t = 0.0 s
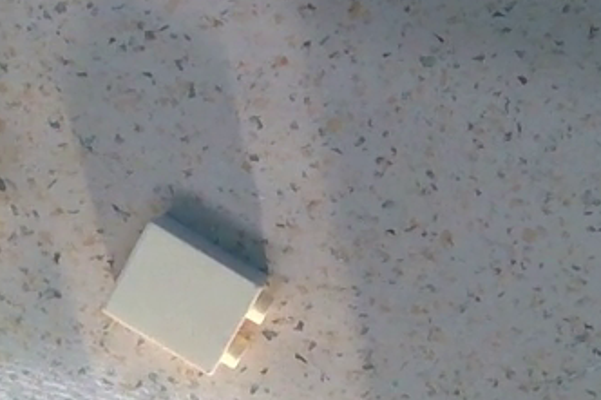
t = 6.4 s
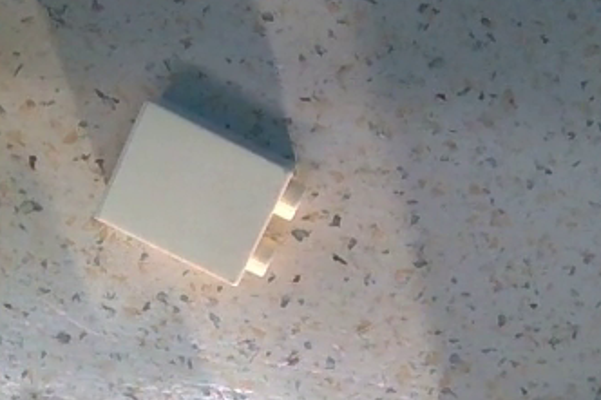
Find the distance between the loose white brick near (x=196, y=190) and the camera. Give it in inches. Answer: Depth: 6.6 inches.
